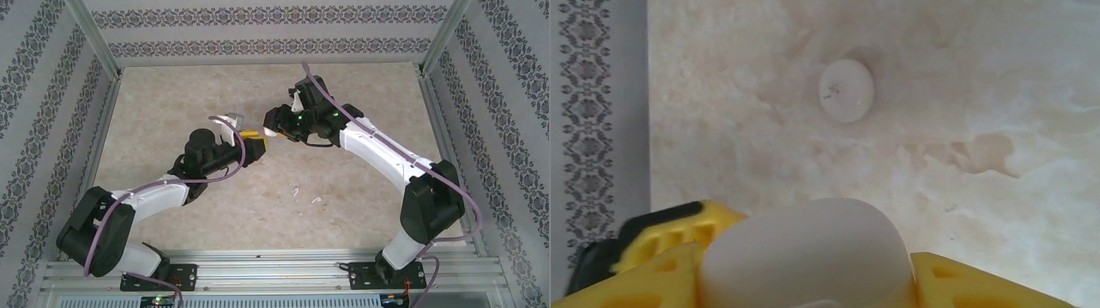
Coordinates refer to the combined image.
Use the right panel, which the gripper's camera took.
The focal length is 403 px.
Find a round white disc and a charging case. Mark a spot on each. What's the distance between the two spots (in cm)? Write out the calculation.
Round white disc: at (847, 89), depth ≈ 30.8 cm
Charging case: at (804, 254), depth ≈ 7.2 cm
Gap in the image plane ≈ 5.7 cm
Depth gap = 30.8 - 7.2 = 23.6 cm
Distance = sqrt(gap in the image plane^2 + depth gap^2) = sqrt(5.7^2 + 23.6^2) = 24.3 cm
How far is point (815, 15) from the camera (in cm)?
35.5
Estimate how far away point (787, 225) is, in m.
0.08
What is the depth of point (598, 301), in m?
0.07
